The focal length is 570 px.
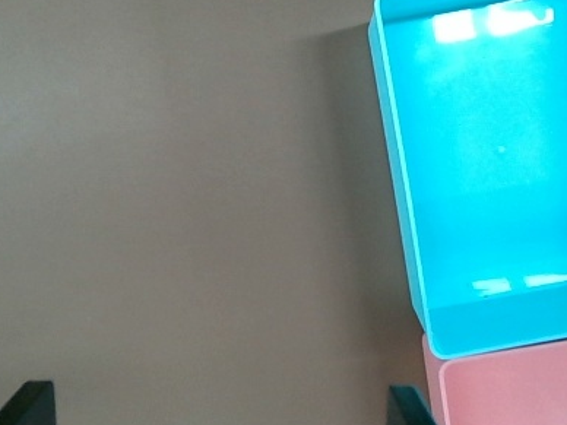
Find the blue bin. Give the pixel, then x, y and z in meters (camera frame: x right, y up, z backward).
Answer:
(399,175), at (0.107, 0.034, -0.529)

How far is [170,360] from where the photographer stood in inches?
23.99

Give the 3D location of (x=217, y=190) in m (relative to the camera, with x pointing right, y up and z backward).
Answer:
(-0.069, 0.023, -0.586)

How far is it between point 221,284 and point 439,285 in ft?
0.750

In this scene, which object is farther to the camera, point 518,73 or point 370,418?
point 370,418

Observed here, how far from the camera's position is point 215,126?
57.7 cm

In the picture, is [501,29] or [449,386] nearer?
[501,29]

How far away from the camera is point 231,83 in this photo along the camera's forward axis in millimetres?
572

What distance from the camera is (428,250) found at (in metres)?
0.597

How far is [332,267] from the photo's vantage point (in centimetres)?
59.8

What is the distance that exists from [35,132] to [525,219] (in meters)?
0.517

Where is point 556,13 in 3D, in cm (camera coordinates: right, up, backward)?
(27.3, 20.0, -56.7)

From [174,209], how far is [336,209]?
169 mm

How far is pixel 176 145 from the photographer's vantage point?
0.579 m

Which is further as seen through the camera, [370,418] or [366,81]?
[370,418]

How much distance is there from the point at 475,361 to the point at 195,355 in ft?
0.979

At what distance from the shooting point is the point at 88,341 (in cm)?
60.5

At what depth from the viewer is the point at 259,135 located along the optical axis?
57.9 cm
